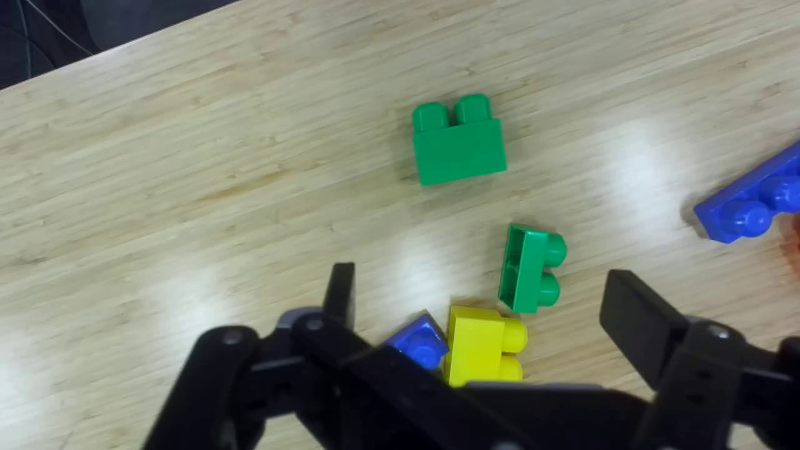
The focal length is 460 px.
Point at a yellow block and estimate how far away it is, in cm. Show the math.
Position in the image: (484, 335)
Edges: (449, 345), (518, 352)
Apparent span = √((518 − 449)² + (352 − 345)²) = 69 px
True span ≈ 5.7 cm
Depth = focal length × true span ÷ apparent span = 460 × 5.7 ÷ 69 = 38.0 cm
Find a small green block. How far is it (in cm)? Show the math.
Position in the image: (459, 150)
Edges: (414, 147), (501, 130)
Apparent span = √((501 − 414)² + (147 − 130)²) = 89 px
True span ≈ 6.3 cm
Depth = focal length × true span ÷ apparent span = 460 × 6.3 ÷ 89 = 32.6 cm
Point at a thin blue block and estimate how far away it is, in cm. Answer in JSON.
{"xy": [737, 211], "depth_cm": 33.1}
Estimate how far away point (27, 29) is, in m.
1.091
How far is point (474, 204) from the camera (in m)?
0.366
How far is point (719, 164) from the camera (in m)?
0.360
